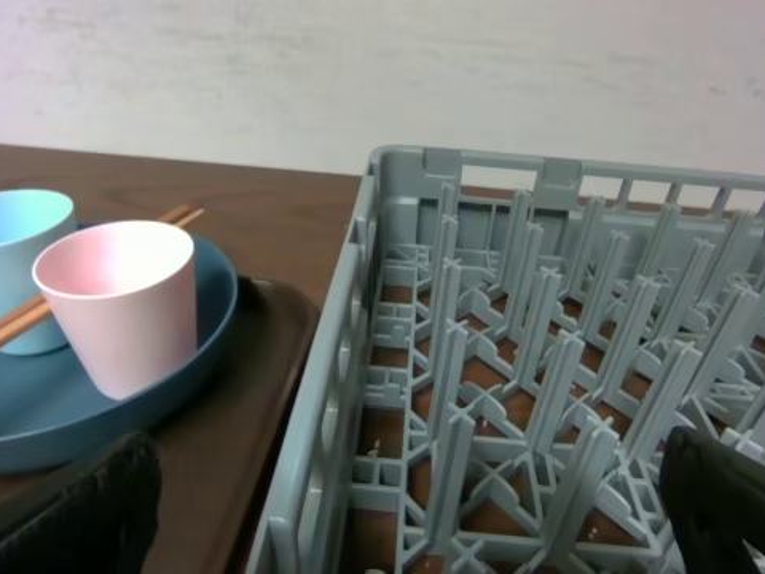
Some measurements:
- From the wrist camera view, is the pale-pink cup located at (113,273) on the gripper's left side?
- Yes.
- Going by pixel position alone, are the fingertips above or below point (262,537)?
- Above.
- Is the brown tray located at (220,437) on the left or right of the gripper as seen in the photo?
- Left.
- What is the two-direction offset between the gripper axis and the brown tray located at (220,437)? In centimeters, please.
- Left 9.8 centimeters and down 12.2 centimeters.
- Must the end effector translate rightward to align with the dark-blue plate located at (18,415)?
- No.
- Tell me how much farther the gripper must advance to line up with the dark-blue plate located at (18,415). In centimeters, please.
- 15.3 centimeters.
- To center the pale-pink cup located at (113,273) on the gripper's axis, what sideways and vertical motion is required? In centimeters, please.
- Left 16.7 centimeters and down 4.7 centimeters.
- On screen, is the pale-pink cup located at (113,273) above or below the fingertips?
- Above.
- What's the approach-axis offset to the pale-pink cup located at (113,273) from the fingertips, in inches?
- 7.9 inches.
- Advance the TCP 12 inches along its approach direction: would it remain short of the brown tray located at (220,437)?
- No.
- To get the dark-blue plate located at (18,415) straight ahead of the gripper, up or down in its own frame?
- Down.
